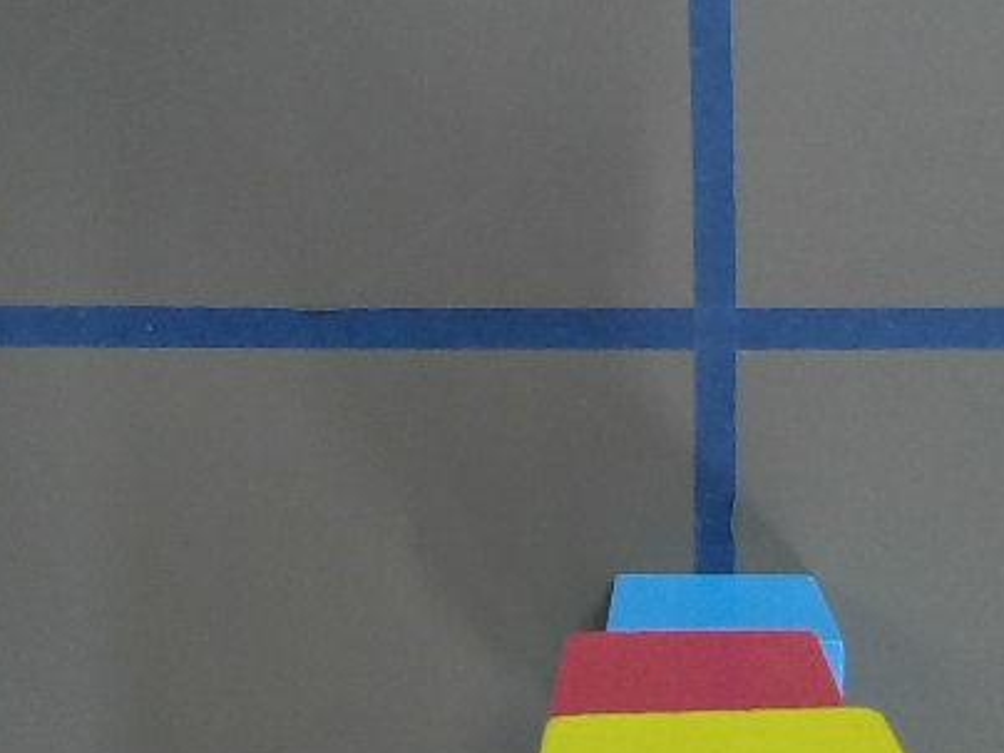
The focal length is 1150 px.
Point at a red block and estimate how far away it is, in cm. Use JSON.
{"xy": [615, 669], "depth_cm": 20.7}
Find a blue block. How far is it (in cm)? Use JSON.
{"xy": [649, 600], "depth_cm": 26.4}
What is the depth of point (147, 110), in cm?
27.7
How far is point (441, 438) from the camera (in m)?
0.280
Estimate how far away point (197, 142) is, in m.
0.277
